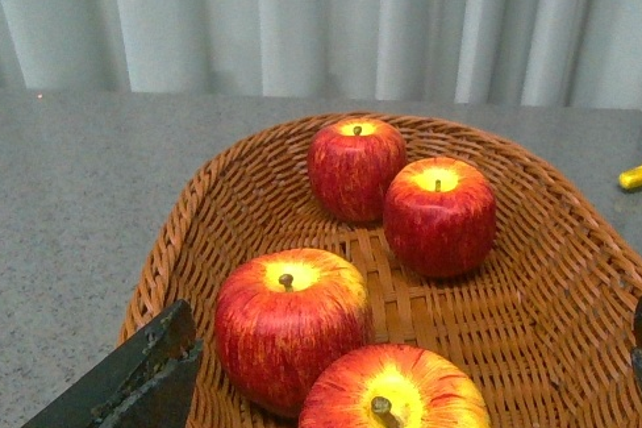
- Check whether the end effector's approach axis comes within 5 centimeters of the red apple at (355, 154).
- No
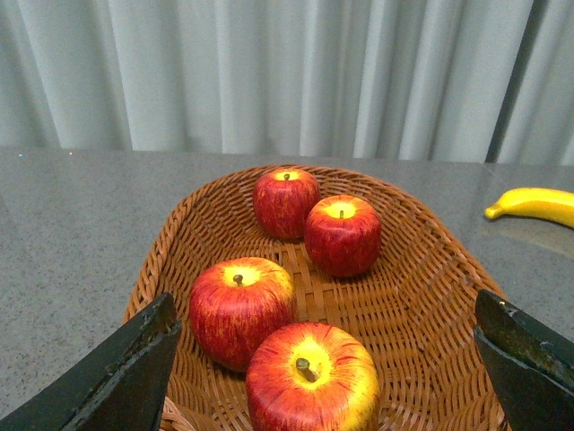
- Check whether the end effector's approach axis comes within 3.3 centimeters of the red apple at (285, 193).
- No
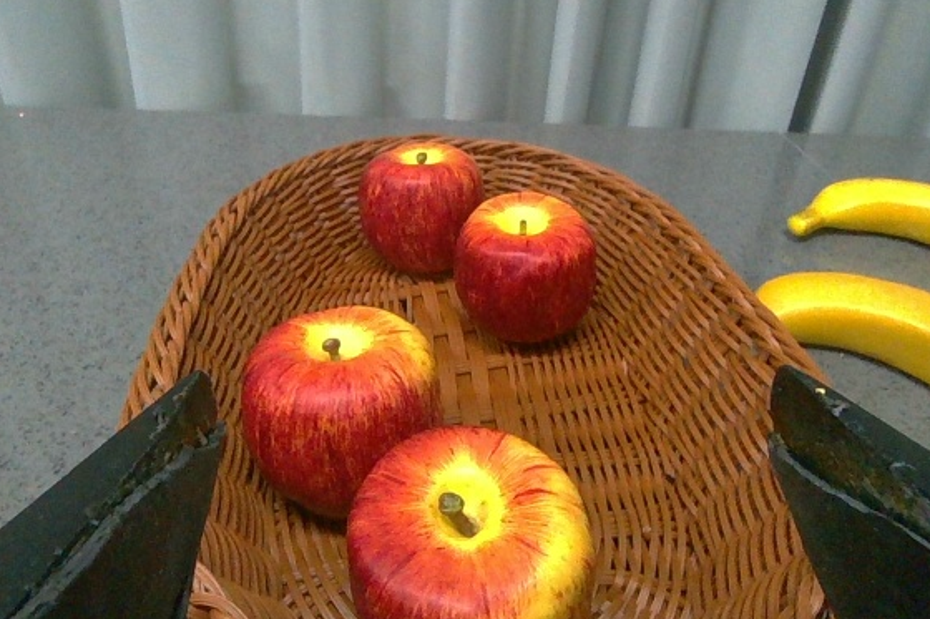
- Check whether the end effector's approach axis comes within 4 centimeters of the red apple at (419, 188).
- No
